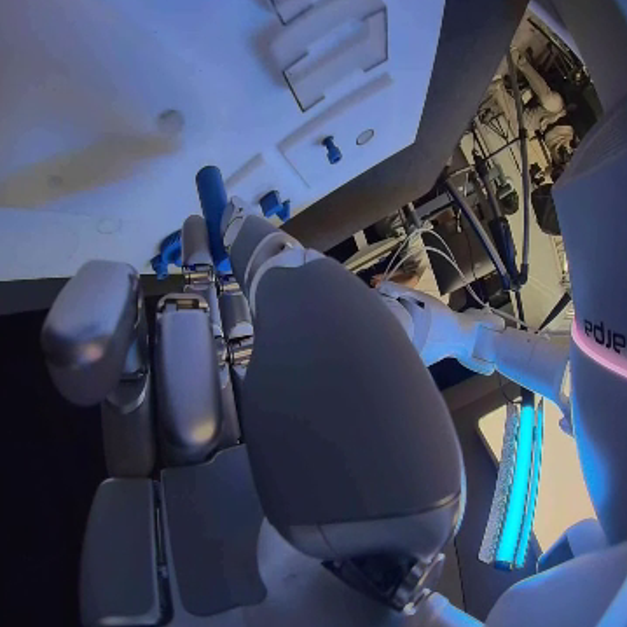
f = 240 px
am i right that point (322, 186) is further from camera than point (435, 172)
(Y/N) -> N
Distance of point (322, 186) relative to point (289, 172)? (Unit: m) -> It's about 0.081 m.
Camera distance of point (292, 227)? (Unit: m) -> Roughly 0.403 m.
How far apart are point (189, 170) and point (423, 337) in real space, point to point? (Unit: m) -> Roughly 0.380 m in a straight line.
what is distance of point (311, 217) to the camera
(Unit: m) -> 0.405 m.
Give the depth of point (423, 337) relative to the camera. (Unit: m) -> Close to 0.376 m.
From point (311, 217), how far is point (292, 227)? (Unit: m) -> That's roughly 0.038 m.
